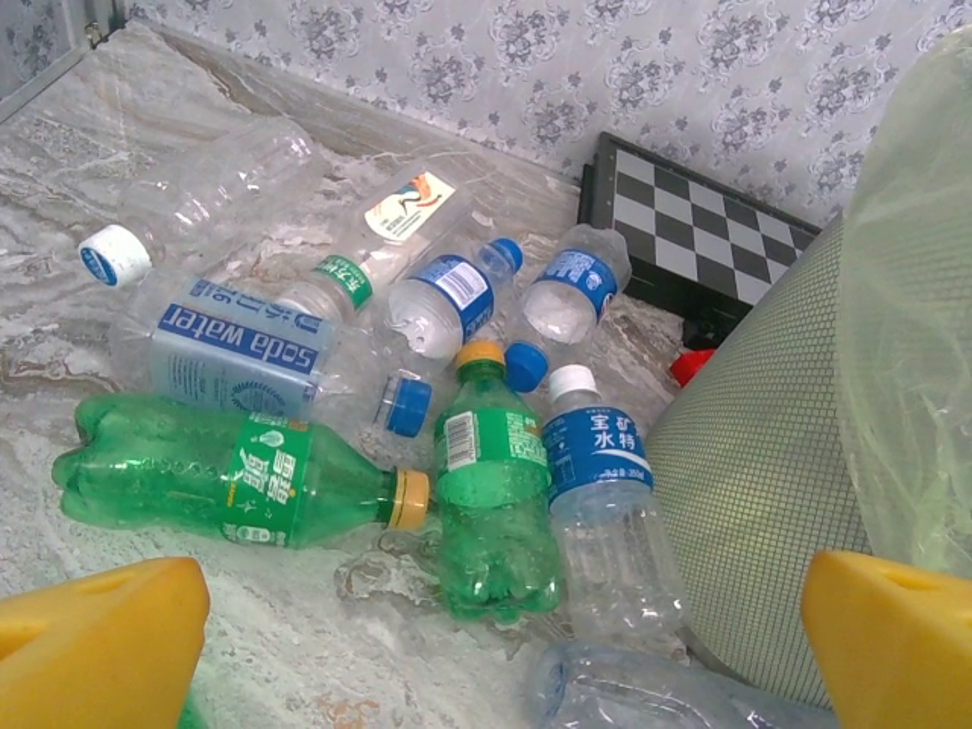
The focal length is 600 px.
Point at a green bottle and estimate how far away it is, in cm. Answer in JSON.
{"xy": [265, 479], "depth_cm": 25.9}
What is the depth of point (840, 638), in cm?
8.3
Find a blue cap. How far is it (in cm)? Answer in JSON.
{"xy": [527, 365], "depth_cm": 38.3}
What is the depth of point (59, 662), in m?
0.06
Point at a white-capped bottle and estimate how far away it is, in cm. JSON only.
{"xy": [193, 205], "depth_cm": 34.4}
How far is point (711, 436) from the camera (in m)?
0.31
